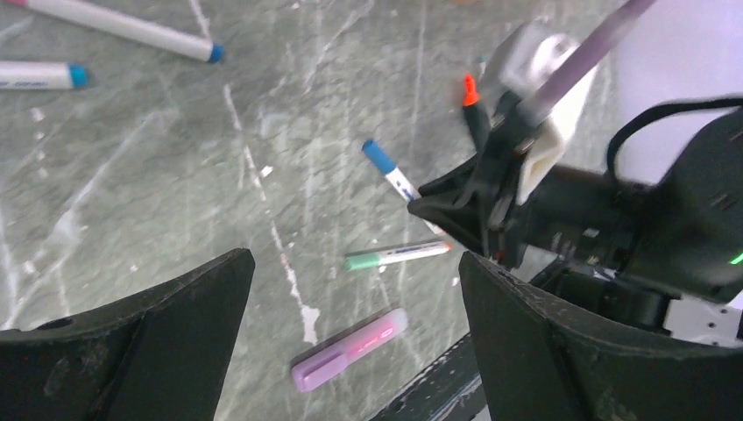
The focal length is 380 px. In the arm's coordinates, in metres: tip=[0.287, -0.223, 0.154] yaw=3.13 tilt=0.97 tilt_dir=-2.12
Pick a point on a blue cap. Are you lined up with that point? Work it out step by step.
Blue cap: at (78, 74)
Spot straight below the gripper: (236, 219)
Offset right in the image ≈ -0.086 m
Offset up in the image ≈ 0.084 m
Image right, in the arm's axes = (cos(yaw), sin(yaw)) = (cos(3.13), sin(3.13)) = (-1.000, 0.012)
Image up, in the arm's axes = (-sin(yaw), cos(yaw)) = (-0.012, -1.000)
Move = offset right × image right + offset up × image up = -0.086 × (-1.000, 0.012) + 0.084 × (-0.012, -1.000) = (0.085, -0.085) m
Target = tip + move = (0.287, -0.223) + (0.085, -0.085) = (0.372, -0.308) m
Distance to move = √(0.085² + (-0.085)²) = 0.120 m
Lined up (within 0.02 m)? 0.120 ≥ 0.02, so no
